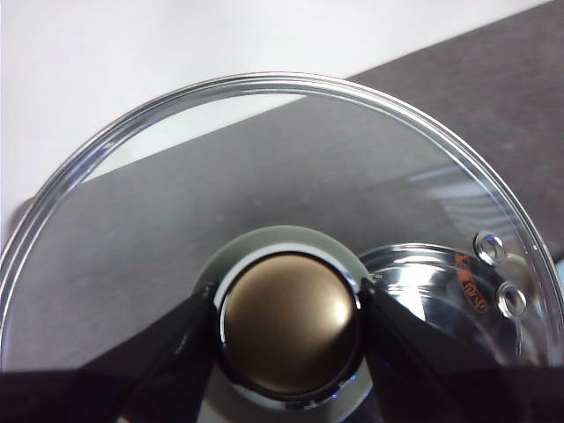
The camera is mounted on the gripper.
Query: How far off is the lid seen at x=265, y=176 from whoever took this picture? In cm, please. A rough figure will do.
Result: Looks like 70 cm.
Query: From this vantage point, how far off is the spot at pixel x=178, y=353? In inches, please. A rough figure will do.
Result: Roughly 4 in from the viewpoint.
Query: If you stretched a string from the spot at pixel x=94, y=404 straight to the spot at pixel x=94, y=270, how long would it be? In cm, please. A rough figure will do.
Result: It's about 66 cm.
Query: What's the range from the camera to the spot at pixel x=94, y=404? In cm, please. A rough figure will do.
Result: Looks like 6 cm.
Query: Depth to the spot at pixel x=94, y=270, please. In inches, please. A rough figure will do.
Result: Maybe 26 in.
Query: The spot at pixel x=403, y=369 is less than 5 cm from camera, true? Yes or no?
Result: No.
